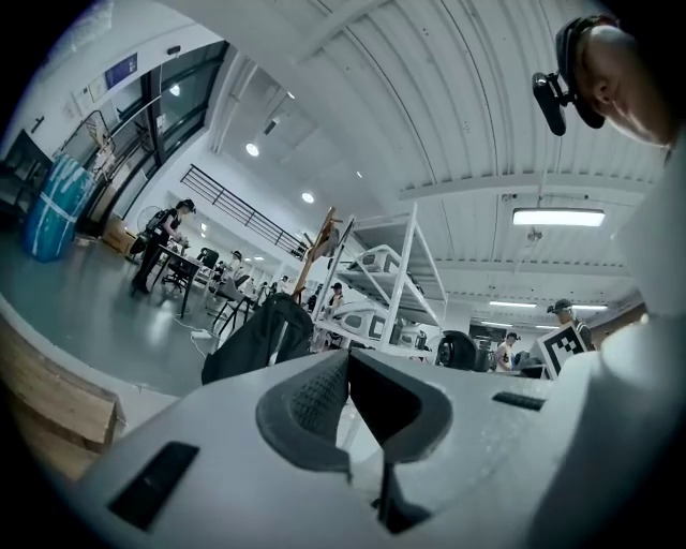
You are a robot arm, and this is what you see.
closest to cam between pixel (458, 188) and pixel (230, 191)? pixel (458, 188)
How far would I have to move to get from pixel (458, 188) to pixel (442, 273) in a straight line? 8.1ft
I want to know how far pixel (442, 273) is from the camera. 11.4ft
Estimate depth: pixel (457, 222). 6.9ft
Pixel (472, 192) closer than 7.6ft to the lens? yes
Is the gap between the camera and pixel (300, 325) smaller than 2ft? no
